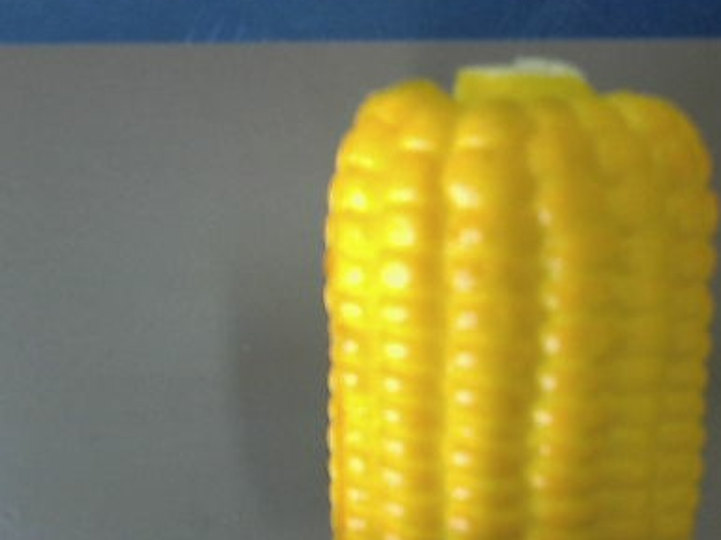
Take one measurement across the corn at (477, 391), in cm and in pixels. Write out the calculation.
Actual span ≈ 4.0 cm
Opposite edges: (331, 391), (703, 391)
Span in the image = 703 - 331 = 372 px
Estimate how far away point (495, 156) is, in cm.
8.2
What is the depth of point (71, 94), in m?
0.155
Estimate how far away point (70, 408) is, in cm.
16.6
